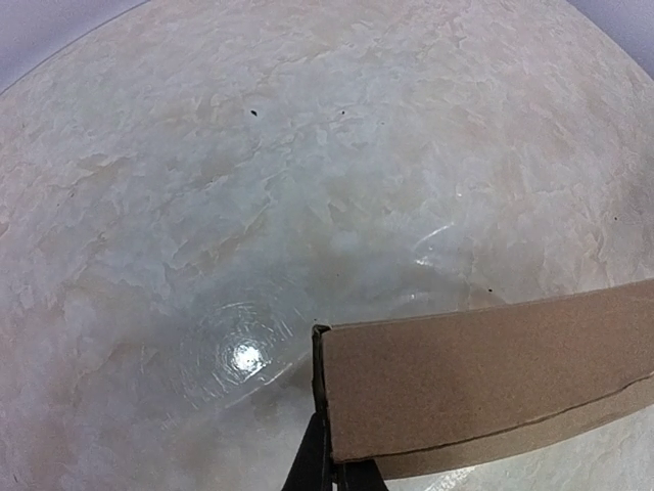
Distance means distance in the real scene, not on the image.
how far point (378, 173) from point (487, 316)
5.9 inches
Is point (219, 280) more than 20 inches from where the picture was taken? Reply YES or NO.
NO
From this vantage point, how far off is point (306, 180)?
9.2 inches
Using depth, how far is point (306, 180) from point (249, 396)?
5.4 inches
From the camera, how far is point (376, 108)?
10.2 inches
